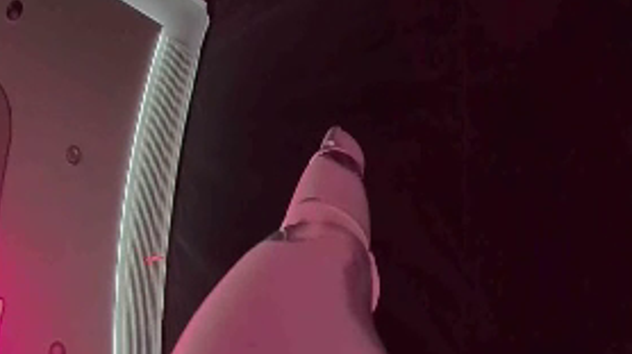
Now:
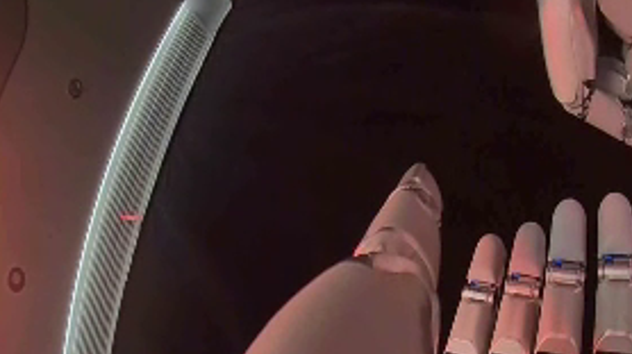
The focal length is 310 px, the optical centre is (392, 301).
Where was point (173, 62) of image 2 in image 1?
[164, 95]
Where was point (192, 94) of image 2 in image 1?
[189, 119]
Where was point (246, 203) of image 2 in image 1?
[263, 218]
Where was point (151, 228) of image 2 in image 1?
[175, 263]
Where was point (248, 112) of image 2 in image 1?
[248, 124]
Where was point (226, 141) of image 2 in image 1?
[231, 160]
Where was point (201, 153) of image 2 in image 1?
[209, 177]
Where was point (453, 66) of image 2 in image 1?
[449, 24]
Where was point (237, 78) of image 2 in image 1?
[230, 92]
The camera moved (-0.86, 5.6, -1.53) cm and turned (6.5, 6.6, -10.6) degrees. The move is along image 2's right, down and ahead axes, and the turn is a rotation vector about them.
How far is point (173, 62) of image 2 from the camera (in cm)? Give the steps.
Match in image 1: (164, 95)
Lens distortion: too large to triangulate
Depth ≈ 102.3 cm
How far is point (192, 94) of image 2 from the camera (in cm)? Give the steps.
Match in image 1: (189, 119)
Lens distortion: too large to triangulate
Depth ≈ 109.6 cm
